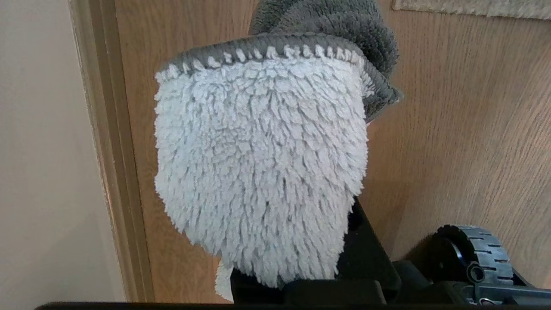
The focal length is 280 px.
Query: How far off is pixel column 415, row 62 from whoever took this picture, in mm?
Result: 426 millimeters.
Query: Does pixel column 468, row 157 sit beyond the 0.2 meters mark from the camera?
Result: Yep.
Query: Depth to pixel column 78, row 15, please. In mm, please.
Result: 347 millimeters.
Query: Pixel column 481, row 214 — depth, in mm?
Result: 528 millimeters.
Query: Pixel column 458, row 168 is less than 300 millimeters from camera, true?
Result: Nope.
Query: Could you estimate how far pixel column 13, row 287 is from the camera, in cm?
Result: 30.4 centimeters.
